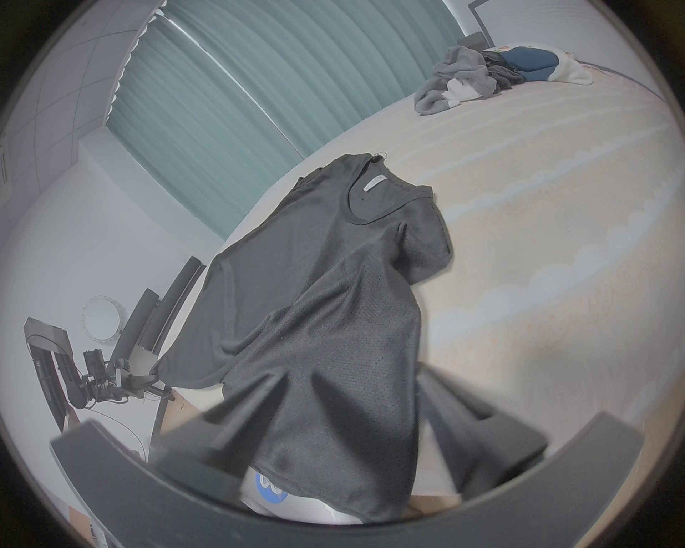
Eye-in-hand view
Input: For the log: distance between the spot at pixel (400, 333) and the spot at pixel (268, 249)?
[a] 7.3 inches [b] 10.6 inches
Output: b
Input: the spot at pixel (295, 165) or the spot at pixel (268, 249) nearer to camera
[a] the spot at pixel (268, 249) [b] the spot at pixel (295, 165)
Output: a
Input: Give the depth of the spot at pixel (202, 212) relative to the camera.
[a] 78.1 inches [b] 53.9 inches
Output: a
